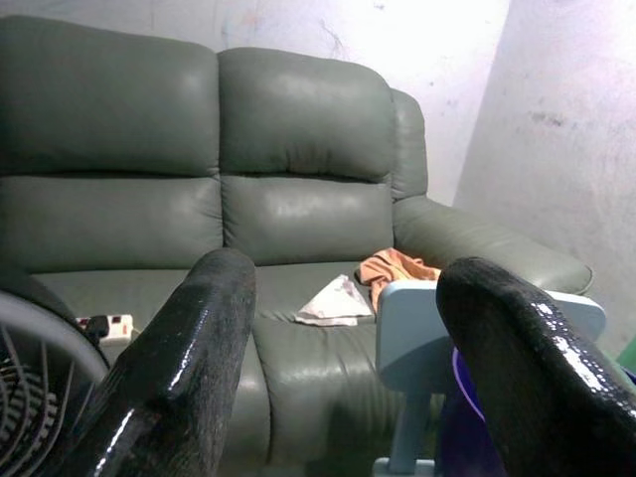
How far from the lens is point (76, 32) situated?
0.910m

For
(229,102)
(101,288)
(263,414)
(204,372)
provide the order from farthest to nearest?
(229,102) → (101,288) → (263,414) → (204,372)

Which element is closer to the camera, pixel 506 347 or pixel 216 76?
pixel 506 347

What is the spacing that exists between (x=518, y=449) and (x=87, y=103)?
103.7cm

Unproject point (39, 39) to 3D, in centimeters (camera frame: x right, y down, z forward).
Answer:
(-61.2, -43.3, 86.8)

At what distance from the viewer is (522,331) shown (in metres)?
0.068

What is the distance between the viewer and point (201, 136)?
3.248 feet

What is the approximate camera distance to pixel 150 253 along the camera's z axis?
93.6 cm

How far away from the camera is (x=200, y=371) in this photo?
60 mm

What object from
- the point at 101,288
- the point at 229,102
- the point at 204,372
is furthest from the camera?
the point at 229,102

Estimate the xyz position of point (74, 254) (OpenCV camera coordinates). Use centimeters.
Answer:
(-54.0, 3.4, 87.3)

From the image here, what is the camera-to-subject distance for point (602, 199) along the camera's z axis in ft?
3.805

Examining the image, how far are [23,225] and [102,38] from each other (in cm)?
46.1

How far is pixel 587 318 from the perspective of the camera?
653mm

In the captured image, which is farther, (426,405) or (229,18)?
(229,18)

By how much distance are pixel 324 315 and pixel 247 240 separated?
0.300m

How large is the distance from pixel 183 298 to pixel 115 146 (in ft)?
3.208

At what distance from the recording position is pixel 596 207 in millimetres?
1175

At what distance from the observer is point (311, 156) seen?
1094mm

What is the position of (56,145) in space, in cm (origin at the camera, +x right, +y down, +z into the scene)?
(-58.1, -20.5, 87.4)

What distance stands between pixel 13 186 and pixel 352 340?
794 millimetres

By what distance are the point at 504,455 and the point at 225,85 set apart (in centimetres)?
107.4

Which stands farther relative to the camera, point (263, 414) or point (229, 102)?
point (229, 102)
